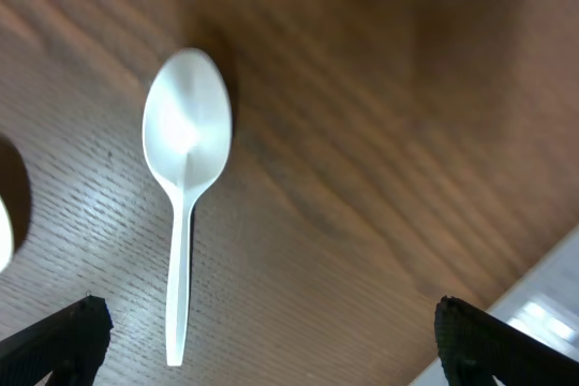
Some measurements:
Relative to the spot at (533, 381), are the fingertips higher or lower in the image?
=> Higher
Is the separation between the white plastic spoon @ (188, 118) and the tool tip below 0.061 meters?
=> No
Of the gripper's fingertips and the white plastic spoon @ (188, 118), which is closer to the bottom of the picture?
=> The gripper's fingertips
